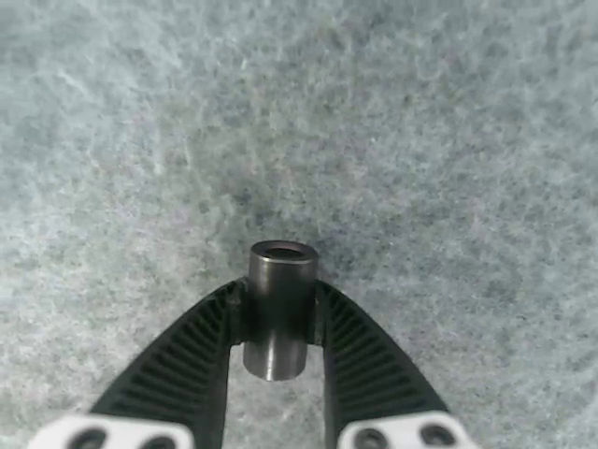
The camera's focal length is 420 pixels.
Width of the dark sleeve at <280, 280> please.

1.8 cm

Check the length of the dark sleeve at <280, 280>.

3.8 cm

